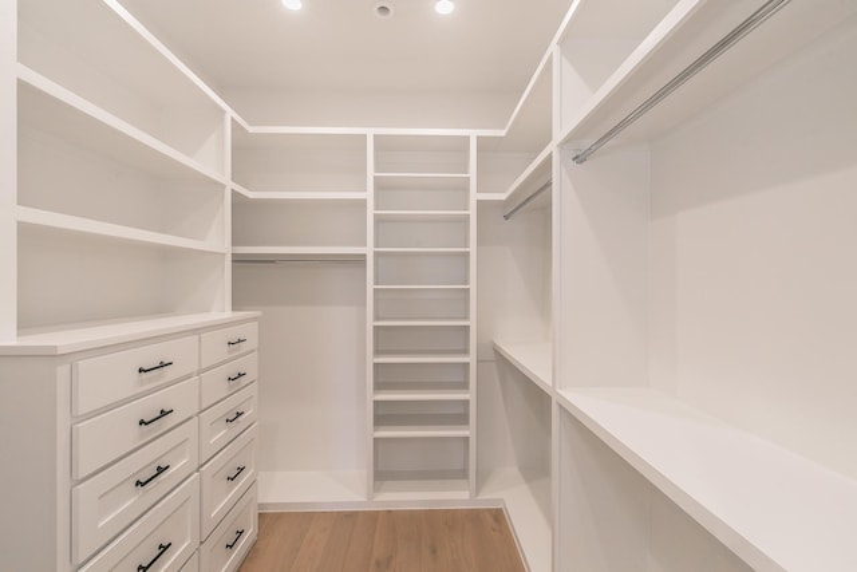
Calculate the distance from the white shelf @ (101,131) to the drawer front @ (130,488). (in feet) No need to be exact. Around 4 feet.
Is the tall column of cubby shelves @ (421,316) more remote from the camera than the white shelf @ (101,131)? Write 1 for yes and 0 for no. 1
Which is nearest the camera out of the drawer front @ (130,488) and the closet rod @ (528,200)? The drawer front is closer to the camera.
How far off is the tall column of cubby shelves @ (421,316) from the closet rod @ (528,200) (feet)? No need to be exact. Close to 3 feet.
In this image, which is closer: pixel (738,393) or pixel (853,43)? Should be pixel (853,43).
